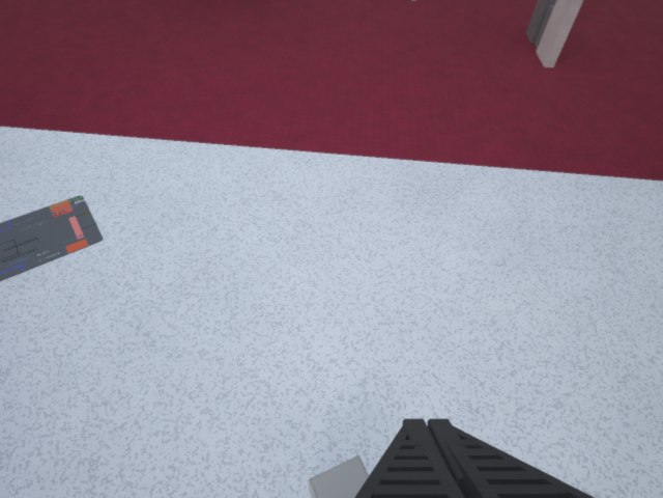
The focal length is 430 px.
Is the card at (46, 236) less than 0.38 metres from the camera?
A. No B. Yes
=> B
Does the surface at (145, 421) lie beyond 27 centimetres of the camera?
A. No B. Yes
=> A
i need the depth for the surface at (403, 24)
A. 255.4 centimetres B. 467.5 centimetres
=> A
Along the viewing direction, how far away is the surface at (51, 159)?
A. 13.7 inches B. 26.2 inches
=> A
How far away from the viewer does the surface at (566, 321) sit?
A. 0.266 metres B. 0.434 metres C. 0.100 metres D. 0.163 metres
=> A
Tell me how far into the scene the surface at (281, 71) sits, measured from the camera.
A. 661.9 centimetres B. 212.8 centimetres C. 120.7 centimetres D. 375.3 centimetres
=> B
